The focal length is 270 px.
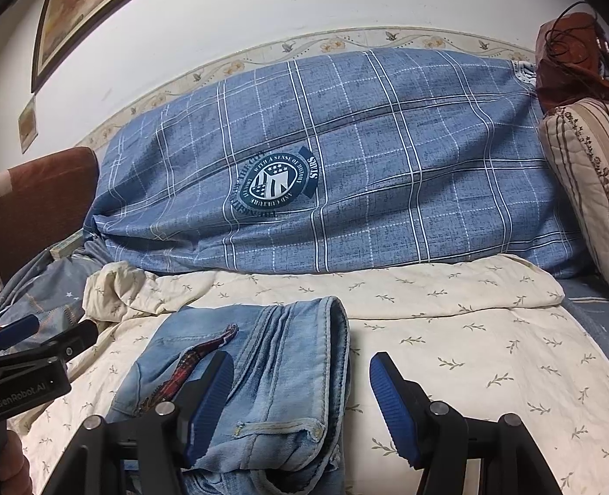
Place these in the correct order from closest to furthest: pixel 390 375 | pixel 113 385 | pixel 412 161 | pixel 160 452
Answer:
pixel 160 452 < pixel 390 375 < pixel 113 385 < pixel 412 161

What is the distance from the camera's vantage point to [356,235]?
0.422 m

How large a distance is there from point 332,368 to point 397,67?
20.23 inches

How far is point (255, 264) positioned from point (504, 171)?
18.53 inches

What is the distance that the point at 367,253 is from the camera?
40.2 cm

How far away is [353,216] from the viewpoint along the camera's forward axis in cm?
41.2

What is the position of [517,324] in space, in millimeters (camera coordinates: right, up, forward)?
(241, -76, 221)

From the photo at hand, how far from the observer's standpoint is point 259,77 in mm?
472

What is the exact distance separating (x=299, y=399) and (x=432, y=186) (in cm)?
36.7

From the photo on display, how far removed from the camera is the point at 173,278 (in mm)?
498

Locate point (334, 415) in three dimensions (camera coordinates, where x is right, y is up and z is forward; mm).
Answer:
(20, -105, 144)

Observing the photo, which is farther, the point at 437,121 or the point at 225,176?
the point at 225,176

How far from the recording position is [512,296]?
0.830ft

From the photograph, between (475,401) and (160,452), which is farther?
(475,401)

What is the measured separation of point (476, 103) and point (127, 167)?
733 millimetres

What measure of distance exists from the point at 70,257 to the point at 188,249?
0.374 metres

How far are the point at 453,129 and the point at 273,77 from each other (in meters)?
0.350

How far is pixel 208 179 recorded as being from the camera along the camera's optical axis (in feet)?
1.645

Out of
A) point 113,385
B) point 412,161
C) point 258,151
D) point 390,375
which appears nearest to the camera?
point 390,375

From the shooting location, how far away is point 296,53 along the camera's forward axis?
25.03 inches

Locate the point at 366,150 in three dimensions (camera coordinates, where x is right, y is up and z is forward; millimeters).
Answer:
(103, 167, 426)

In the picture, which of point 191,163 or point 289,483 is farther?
point 191,163

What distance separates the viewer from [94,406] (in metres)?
0.210
